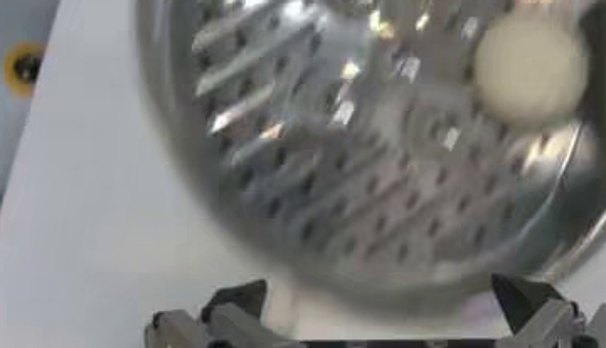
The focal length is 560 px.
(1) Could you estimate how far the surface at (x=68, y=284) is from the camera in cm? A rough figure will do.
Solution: 46 centimetres
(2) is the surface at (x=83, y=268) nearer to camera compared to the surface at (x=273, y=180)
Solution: No
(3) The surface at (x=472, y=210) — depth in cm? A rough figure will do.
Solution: 36 centimetres
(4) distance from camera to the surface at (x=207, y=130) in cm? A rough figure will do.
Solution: 33 centimetres
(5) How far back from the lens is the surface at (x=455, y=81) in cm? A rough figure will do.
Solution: 36 centimetres
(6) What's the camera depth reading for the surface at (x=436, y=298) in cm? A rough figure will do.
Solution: 32 centimetres
